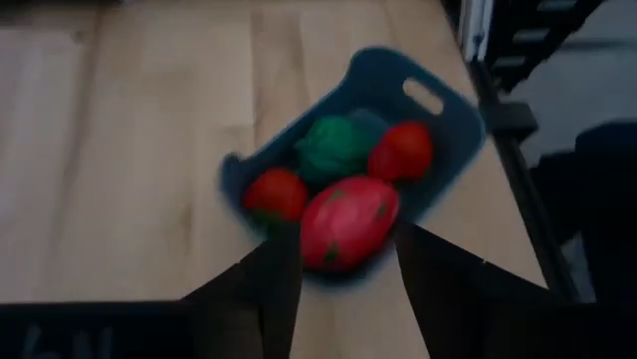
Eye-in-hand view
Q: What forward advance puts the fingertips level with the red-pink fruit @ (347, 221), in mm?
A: around 61 mm
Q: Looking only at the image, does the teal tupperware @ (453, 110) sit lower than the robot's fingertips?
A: no
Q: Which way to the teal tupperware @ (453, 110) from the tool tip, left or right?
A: right
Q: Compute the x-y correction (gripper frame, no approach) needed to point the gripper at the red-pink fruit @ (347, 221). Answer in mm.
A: right: 4 mm / down: 24 mm
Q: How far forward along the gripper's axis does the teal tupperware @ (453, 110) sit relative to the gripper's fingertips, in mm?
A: around 113 mm
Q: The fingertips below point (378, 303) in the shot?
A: no
